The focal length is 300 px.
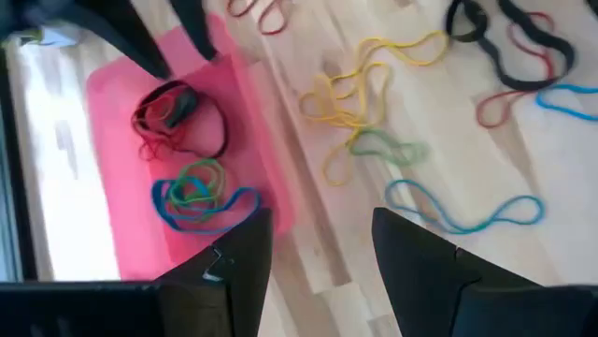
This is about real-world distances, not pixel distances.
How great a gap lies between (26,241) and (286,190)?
0.386 metres

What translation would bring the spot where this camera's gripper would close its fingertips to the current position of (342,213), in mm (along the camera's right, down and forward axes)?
(35, 27, 217)

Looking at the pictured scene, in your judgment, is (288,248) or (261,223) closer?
(261,223)

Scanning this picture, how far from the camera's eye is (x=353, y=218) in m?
0.323

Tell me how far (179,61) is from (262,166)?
0.174m

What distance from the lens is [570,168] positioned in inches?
11.03

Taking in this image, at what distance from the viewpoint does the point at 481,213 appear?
0.293m

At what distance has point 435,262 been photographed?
0.068m

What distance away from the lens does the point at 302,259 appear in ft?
1.082

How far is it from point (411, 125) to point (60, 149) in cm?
49.0

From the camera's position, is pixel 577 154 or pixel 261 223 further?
pixel 577 154

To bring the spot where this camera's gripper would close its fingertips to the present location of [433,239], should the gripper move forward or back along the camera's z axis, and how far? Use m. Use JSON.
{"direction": "back", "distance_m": 0.030}

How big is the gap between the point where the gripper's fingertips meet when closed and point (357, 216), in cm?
22.1

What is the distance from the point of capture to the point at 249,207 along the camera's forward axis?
1.160 feet

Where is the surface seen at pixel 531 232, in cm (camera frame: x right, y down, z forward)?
(21.6, 5.7, 28.0)

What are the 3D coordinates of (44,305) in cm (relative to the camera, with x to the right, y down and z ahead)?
(-3.0, 1.6, 3.5)

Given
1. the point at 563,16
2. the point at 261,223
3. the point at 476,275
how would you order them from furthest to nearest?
1. the point at 563,16
2. the point at 261,223
3. the point at 476,275

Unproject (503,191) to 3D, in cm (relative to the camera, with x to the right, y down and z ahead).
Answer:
(19.6, 1.9, 29.2)

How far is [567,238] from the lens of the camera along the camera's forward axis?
0.273m

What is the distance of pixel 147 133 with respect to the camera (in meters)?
0.400

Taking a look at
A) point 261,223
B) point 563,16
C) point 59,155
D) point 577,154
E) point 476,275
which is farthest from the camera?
point 59,155

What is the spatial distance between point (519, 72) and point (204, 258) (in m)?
0.360

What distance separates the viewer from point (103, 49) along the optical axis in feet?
1.486

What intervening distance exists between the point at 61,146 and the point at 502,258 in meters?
0.581

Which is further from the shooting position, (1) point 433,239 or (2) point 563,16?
(2) point 563,16

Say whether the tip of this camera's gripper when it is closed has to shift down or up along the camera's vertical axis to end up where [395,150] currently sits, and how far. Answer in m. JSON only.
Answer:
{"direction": "up", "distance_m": 0.042}

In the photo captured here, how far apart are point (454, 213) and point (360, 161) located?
10.8cm
